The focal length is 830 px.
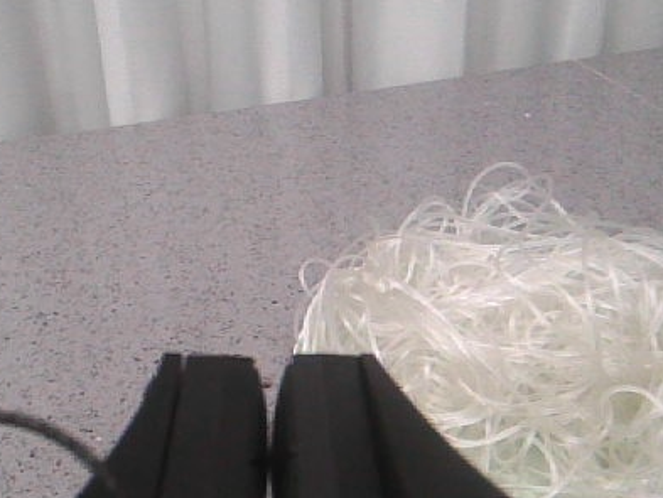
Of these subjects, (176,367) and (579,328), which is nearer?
(176,367)

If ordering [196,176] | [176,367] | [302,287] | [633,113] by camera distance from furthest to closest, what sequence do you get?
[633,113] > [196,176] > [302,287] > [176,367]

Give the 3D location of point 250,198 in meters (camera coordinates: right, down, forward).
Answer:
(-0.053, -0.033, 0.541)

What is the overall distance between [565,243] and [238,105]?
0.41 meters

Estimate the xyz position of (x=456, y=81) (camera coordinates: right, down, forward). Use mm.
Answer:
(106, -143, 715)

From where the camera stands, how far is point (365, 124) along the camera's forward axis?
25.28 inches

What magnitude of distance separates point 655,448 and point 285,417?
0.23 metres

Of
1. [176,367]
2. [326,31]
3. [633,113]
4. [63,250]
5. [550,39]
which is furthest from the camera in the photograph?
[550,39]

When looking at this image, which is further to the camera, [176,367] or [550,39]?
[550,39]

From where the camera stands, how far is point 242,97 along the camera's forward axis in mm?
692

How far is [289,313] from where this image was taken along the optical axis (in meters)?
0.43

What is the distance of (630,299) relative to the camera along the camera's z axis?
0.31 metres

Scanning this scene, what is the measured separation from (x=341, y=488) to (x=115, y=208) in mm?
464

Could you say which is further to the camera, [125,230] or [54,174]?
[54,174]

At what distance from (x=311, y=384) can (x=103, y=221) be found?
429 mm

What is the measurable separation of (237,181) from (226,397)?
1.517ft

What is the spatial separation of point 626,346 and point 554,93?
42.3 cm

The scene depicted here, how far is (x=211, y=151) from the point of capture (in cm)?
60.5

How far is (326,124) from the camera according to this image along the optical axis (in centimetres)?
64.3

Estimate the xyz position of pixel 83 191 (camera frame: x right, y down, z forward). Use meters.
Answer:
(-0.168, -0.039, 0.553)

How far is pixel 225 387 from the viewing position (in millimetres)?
109

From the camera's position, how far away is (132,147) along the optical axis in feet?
2.01

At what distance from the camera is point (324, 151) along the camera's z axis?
0.60 metres
